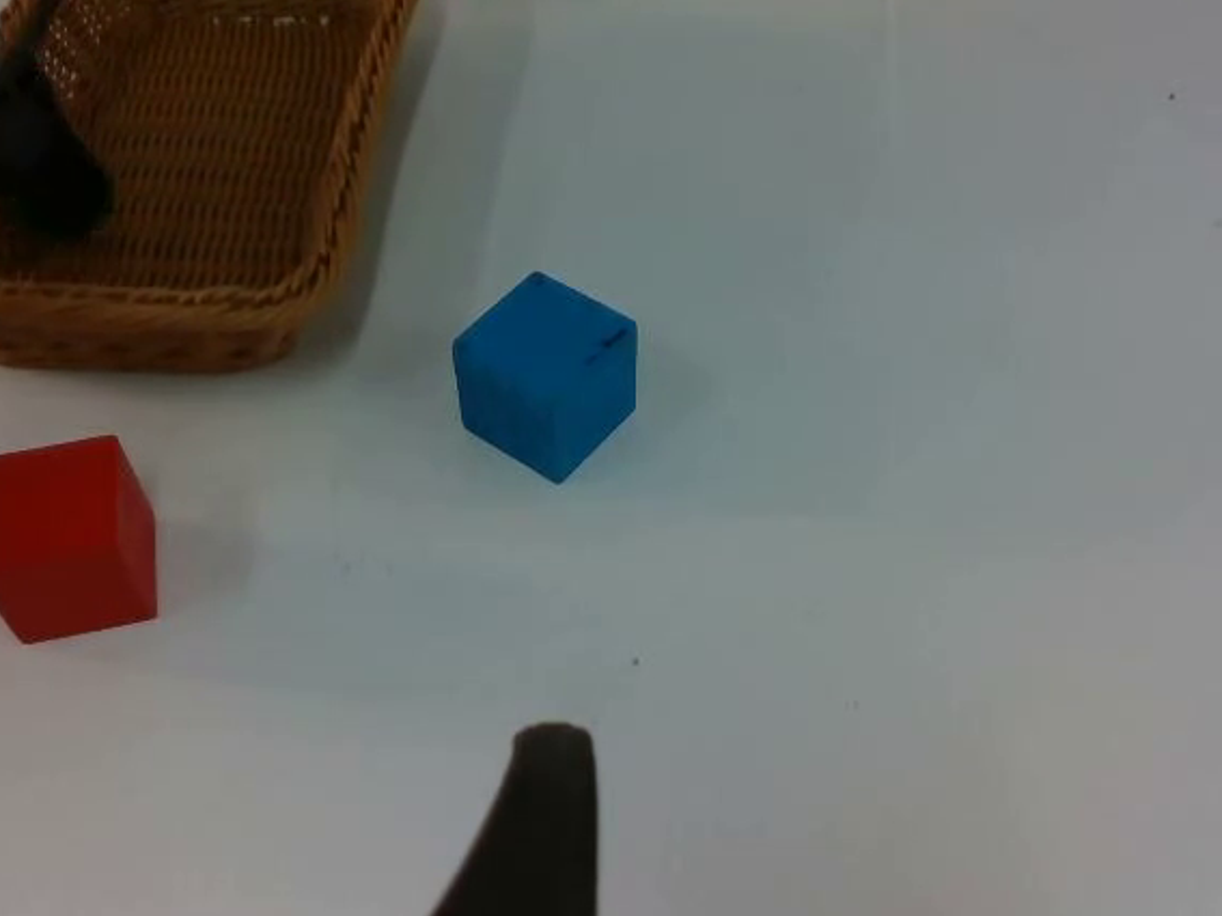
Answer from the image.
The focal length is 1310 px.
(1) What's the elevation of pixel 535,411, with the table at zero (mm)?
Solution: 36
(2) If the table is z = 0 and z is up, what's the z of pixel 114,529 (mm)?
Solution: 51
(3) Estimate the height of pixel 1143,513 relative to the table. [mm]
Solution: 0
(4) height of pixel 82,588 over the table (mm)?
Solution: 29
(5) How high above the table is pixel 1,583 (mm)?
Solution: 42
